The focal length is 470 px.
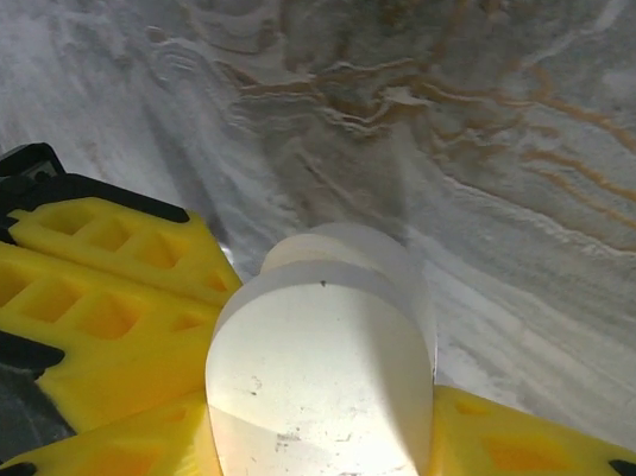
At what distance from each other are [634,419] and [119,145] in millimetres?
226

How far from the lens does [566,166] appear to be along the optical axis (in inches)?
2.98

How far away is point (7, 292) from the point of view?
0.095 metres

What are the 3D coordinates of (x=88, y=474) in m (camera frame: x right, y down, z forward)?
(-0.033, 0.034, 0.066)

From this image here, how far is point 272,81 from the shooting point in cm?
12.4

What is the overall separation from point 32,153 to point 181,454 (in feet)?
0.404

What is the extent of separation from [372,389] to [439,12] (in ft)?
0.221

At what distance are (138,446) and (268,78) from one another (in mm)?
94

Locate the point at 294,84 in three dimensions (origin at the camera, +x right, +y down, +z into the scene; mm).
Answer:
(-6, -39, 119)

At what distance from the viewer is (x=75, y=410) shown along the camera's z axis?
80mm

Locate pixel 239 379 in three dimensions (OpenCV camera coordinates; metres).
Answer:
(-0.013, 0.024, 0.078)

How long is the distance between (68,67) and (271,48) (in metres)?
0.181

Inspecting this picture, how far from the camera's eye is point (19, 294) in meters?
0.089

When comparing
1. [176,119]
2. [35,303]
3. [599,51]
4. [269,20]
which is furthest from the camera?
[176,119]

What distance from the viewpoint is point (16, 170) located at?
0.139 metres

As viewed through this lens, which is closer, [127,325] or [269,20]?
[127,325]

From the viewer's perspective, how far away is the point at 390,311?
75 millimetres

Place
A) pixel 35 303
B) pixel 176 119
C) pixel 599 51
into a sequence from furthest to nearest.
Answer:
pixel 176 119
pixel 35 303
pixel 599 51

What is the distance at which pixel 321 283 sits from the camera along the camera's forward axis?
74 mm

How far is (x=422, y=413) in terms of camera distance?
0.258 ft

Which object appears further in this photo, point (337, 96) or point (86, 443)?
point (337, 96)

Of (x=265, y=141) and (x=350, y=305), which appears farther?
(x=265, y=141)
